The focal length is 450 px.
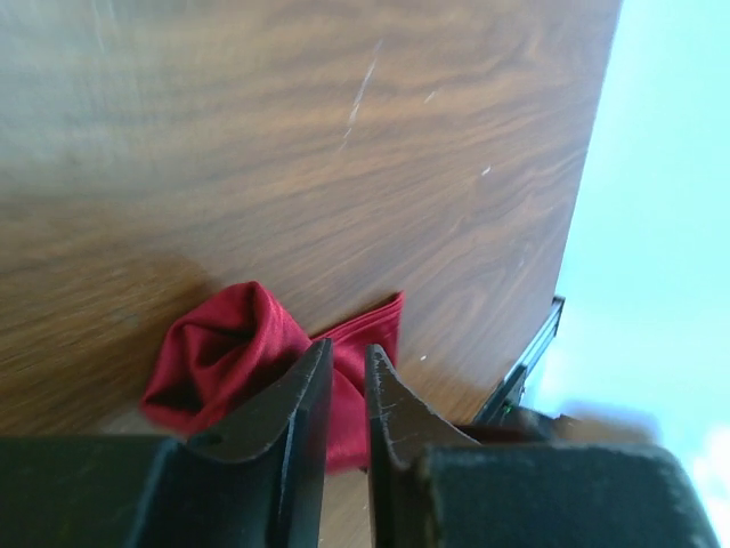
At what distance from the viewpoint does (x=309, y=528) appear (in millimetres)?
93

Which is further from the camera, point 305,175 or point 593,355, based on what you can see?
point 593,355

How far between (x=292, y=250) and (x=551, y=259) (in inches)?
20.07

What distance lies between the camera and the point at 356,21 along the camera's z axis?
0.548 ft

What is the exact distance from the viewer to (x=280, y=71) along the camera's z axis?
14.5 centimetres

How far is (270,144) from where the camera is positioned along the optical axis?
15.0cm

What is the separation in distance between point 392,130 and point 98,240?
5.40 inches

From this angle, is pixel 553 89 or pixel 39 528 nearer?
pixel 39 528

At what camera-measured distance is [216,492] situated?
4.5 cm

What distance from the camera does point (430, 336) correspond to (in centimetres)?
31.8

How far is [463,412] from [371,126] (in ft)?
1.105

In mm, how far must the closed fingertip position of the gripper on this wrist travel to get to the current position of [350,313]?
74

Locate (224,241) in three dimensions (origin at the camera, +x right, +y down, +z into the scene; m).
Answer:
(-0.049, -0.012, 0.146)

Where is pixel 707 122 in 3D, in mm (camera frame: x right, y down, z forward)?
(428, -198, 561)

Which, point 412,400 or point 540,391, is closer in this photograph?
point 412,400

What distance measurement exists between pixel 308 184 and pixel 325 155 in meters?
0.014

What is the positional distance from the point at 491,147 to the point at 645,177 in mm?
433

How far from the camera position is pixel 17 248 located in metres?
0.099

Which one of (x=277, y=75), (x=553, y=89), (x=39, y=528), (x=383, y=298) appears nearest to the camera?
(x=39, y=528)

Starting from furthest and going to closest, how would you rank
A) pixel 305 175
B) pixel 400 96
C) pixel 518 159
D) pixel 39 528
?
pixel 518 159, pixel 400 96, pixel 305 175, pixel 39 528

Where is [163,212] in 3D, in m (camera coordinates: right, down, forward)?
(-0.059, -0.018, 0.125)

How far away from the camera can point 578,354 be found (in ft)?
2.530

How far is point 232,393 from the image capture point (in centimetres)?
12.4

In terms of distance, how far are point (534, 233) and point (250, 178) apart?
1.312ft

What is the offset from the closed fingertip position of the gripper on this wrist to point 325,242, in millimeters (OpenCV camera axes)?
(-12, -39, 42)

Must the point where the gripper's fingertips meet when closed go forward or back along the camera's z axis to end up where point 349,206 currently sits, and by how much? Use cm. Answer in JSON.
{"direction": "forward", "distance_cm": 4.8}

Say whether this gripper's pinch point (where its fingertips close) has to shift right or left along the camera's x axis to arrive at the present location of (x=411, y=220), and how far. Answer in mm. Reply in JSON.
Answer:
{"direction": "right", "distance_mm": 30}
